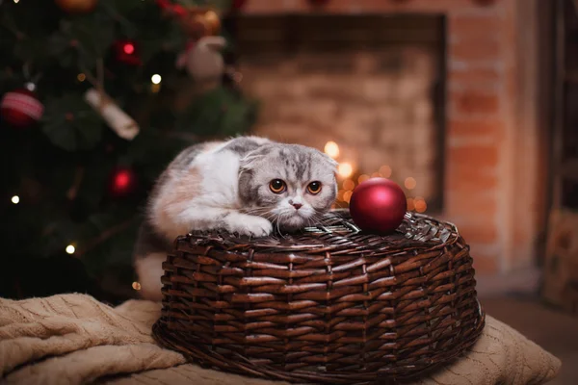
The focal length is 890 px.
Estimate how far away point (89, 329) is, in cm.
126.0
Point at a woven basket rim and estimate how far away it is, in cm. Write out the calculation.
Position in the image: (330, 228)
Edge pixels: (174, 242), (458, 232)
Apparent size = √((458 − 174)² + (242 − 232)²) = 284 px
Physical size ≈ 40.2 cm
Depth = focal length × physical size ÷ apparent size = 890 × 40.2 ÷ 284 = 126.0 cm
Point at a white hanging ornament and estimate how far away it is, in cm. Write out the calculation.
Position in the image: (112, 114)
Edge pixels: (87, 90), (135, 136)
Apparent size = √((135 − 87)² + (136 − 90)²) = 66 px
Physical size ≈ 13.9 cm
Depth = focal length × physical size ÷ apparent size = 890 × 13.9 ÷ 66 = 187.4 cm
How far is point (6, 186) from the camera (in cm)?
190.6
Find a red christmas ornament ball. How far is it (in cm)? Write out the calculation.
Position in the image: (378, 205)
Edge pixels: (350, 204), (407, 206)
Apparent size = √((407 − 350)² + (206 − 204)²) = 57 px
Physical size ≈ 8.3 cm
Depth = focal length × physical size ÷ apparent size = 890 × 8.3 ÷ 57 = 129.6 cm
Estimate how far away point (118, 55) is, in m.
1.860
